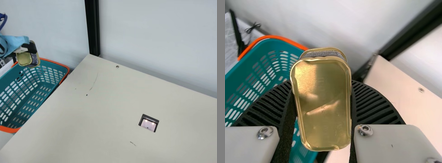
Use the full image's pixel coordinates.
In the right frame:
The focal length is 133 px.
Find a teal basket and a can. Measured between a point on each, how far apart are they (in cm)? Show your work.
Teal basket: pixel (265, 58), depth ≈ 39.1 cm
Can: pixel (323, 105), depth ≈ 11.1 cm
Difference in the image plane ≈ 21.1 cm
Depth difference = 39.1 − 11.1 = 28.0 cm
Straight-line distance = √(difference in the image plane² + depth difference²) = √(21.1² + 28.0²) = 35.1 cm
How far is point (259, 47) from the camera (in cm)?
34.3
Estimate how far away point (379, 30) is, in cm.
39.9
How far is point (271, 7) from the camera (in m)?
0.54
